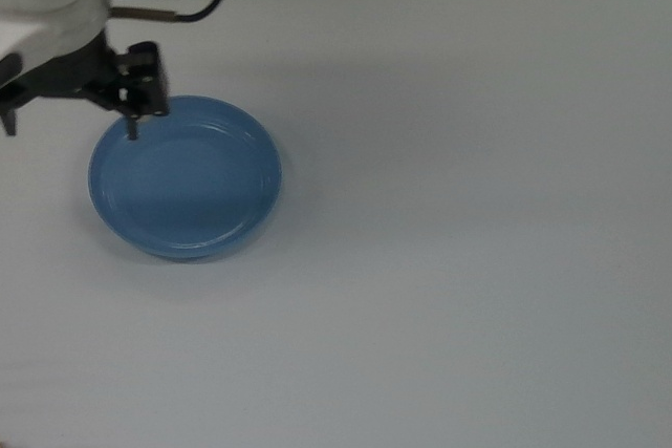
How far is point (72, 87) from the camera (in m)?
0.62
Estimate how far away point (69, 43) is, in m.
0.56
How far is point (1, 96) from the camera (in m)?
0.67
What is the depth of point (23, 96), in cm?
66.1
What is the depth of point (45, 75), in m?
0.60
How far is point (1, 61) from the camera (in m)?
0.54
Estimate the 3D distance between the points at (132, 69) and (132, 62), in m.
0.006
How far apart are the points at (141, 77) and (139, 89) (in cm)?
5.1
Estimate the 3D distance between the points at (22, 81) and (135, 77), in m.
0.08
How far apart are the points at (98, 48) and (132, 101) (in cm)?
9.7
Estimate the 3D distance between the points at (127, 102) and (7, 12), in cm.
17.0
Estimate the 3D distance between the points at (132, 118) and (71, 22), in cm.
16.4
